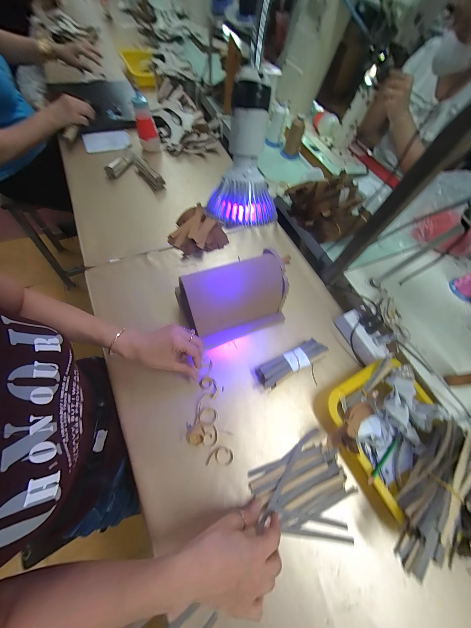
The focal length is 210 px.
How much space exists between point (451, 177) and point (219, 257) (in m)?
0.68

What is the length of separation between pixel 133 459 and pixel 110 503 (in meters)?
0.08

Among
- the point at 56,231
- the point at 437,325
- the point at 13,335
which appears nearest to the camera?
the point at 13,335

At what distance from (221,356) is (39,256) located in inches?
60.85

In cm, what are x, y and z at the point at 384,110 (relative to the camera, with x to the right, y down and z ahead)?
(48.0, -65.6, 67.0)

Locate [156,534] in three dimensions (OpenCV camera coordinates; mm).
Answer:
(-116, 324, 305)

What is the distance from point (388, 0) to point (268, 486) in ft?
3.56

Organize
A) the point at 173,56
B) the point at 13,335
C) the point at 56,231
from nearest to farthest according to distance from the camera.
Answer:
1. the point at 13,335
2. the point at 173,56
3. the point at 56,231

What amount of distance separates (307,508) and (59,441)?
368mm

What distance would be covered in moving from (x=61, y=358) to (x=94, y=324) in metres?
0.13

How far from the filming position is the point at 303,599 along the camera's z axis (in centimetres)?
29.1

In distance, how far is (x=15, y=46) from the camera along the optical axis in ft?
2.56

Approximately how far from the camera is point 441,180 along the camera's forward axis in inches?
21.26

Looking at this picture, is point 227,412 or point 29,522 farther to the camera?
point 227,412

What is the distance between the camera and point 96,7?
45.51 inches

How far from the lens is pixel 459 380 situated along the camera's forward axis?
0.40 meters

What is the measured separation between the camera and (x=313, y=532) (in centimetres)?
32.5

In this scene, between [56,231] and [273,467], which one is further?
[56,231]

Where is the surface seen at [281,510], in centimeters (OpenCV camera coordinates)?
(7.2, 30.6, 32.4)

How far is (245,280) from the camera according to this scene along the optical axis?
414mm

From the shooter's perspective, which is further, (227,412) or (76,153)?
(76,153)

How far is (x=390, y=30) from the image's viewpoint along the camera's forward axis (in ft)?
1.64

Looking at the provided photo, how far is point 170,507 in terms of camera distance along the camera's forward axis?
0.32 m
